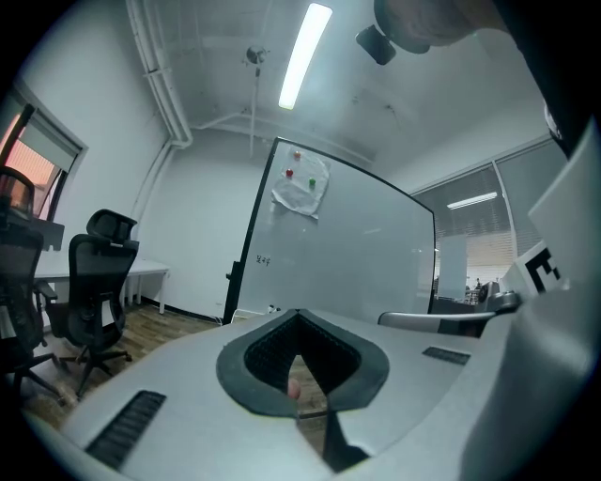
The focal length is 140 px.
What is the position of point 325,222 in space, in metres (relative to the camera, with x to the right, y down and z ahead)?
(0.115, -0.074, 0.567)

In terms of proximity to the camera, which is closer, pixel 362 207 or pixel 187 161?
pixel 362 207

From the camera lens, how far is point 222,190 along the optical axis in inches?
84.24

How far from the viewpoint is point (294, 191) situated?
55.0 centimetres

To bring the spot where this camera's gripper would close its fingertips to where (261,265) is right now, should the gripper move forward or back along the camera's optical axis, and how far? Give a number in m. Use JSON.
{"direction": "forward", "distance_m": 0.375}

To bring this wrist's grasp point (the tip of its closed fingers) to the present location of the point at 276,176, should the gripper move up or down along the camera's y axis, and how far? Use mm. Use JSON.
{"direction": "up", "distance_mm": 313}

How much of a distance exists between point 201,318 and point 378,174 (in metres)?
4.029

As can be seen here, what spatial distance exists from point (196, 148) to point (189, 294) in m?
2.576

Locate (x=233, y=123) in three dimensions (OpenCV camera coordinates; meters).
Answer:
(-1.208, -2.215, 2.094)

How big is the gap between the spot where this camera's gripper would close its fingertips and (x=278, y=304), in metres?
0.418

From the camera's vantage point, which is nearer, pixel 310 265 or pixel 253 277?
pixel 253 277

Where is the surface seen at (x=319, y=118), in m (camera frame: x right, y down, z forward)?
(0.401, -2.162, 2.044)

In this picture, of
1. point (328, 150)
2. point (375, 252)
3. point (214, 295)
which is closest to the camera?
point (375, 252)

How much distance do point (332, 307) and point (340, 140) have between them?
119.88 inches

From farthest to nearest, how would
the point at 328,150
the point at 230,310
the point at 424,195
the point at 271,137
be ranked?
the point at 328,150
the point at 271,137
the point at 424,195
the point at 230,310

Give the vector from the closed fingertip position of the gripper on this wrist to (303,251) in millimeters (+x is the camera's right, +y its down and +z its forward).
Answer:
(17, -12, 419)

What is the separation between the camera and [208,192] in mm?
2064

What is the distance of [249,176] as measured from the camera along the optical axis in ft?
7.563

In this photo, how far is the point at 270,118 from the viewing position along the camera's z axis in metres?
2.082

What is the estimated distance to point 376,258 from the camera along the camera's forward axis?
616 mm

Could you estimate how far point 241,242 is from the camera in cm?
215.0

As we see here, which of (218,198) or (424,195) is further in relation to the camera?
(218,198)

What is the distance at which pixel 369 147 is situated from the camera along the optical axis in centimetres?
240.4

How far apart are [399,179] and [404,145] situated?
0.676 m

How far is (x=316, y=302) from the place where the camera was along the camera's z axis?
51.7cm

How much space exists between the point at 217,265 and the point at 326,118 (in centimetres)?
308.8

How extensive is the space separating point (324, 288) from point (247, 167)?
8.315ft
